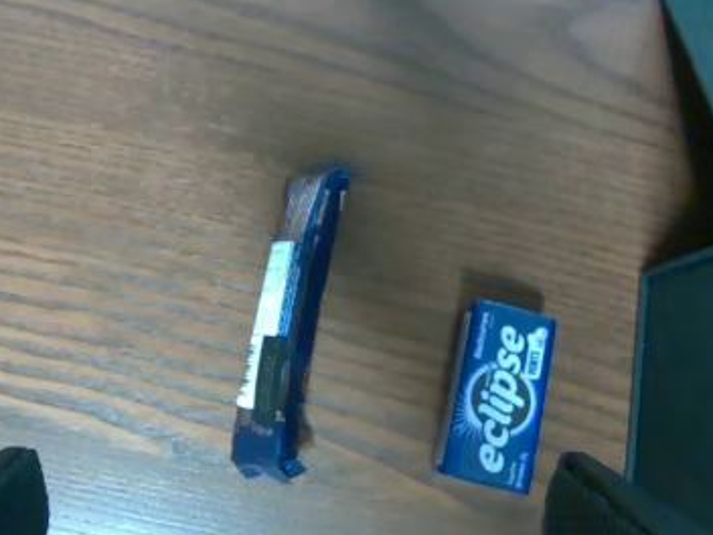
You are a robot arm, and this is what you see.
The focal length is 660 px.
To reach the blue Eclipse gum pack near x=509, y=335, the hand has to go right.
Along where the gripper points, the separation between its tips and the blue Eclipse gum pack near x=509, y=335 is 6.7 inches.
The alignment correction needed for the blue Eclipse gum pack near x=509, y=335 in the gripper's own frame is 3.8 inches to the right and 3.4 inches down.
